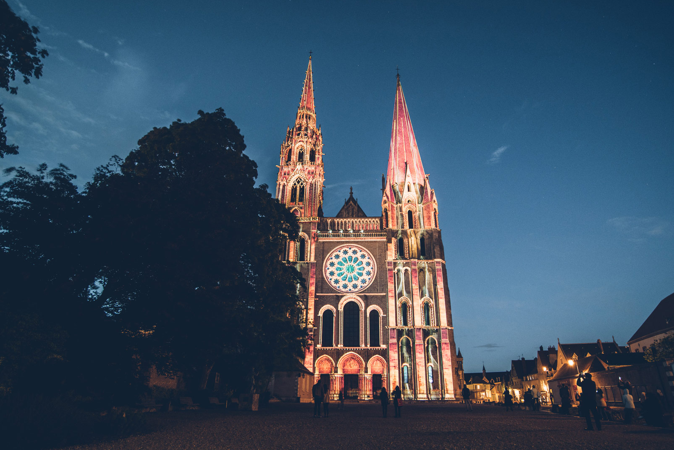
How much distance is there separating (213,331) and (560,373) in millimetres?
42684

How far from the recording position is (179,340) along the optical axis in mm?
11392

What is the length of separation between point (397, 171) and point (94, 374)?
128ft

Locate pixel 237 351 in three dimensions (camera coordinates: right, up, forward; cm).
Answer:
(-427, -541, 1606)

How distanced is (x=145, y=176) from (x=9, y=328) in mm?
5842

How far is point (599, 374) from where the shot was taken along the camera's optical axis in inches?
761

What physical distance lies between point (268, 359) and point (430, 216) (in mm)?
28041

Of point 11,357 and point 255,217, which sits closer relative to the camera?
point 11,357

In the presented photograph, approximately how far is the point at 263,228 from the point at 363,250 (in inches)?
906

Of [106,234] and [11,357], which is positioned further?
[106,234]

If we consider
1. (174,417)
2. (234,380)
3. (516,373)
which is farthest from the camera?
(516,373)

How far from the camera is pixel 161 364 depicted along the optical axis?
12123mm

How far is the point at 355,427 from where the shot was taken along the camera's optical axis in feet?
33.7

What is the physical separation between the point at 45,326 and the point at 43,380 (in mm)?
1762

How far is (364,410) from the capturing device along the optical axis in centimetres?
1935

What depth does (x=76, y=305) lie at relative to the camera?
10.7 meters

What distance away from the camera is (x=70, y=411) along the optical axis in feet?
23.9

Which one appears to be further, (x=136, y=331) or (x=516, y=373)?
(x=516, y=373)

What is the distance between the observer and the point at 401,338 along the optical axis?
3482 centimetres

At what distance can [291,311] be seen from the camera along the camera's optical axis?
19.3 meters

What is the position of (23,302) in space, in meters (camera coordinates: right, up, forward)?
(-7.89, -1.95, 9.60)

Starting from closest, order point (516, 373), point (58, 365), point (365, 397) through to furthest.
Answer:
point (58, 365) < point (365, 397) < point (516, 373)

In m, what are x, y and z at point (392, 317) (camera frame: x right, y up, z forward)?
(5.38, -8.87, 35.43)
